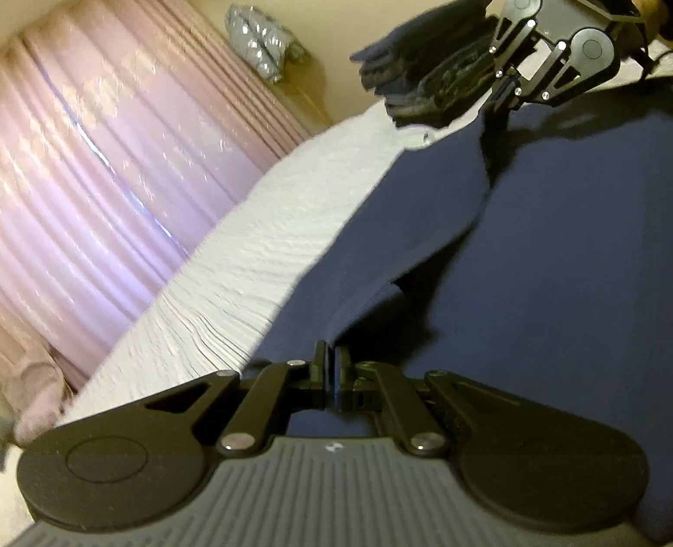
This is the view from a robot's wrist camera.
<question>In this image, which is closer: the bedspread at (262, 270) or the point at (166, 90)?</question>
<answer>the bedspread at (262, 270)</answer>
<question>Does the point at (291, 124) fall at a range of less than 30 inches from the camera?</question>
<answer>no</answer>
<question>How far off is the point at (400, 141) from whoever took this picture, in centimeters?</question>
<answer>about 58.1 centimeters</answer>
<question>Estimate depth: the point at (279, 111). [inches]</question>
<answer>about 78.0 inches</answer>
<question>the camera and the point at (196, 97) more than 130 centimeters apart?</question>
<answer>yes</answer>
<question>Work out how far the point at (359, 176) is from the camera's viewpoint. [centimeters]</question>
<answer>about 57.3 centimeters</answer>
